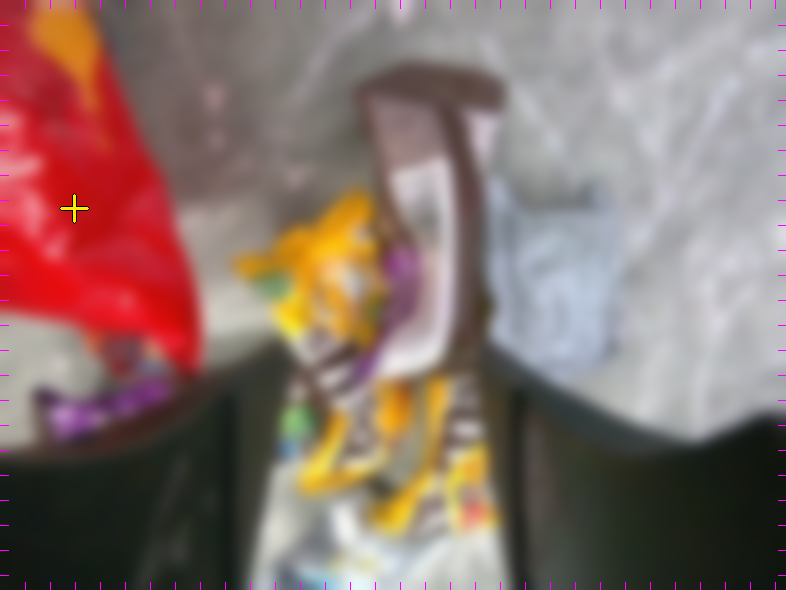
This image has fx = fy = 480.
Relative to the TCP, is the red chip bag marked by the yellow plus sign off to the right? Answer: No
